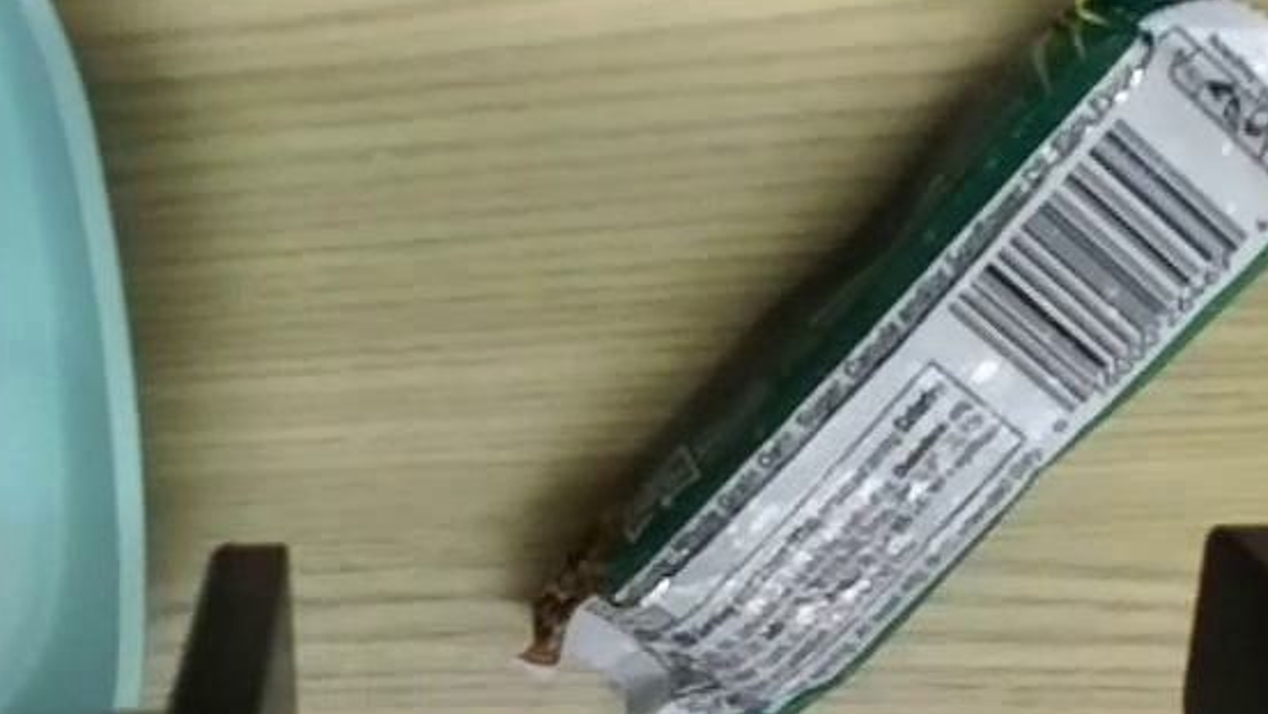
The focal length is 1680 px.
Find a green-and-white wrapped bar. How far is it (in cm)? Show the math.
Location: (945, 373)
Edges: (837, 272), (1041, 476)
Size in the image = sqrt((1041 - 837)^2 + (476 - 272)^2) = 288 px
Physical size: about 3.8 cm
Depth = focal length * physical size / size in the image = 1680 * 3.8 / 288 = 22.2 cm
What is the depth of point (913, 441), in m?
0.224
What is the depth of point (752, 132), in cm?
24.3
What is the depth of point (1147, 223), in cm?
21.5
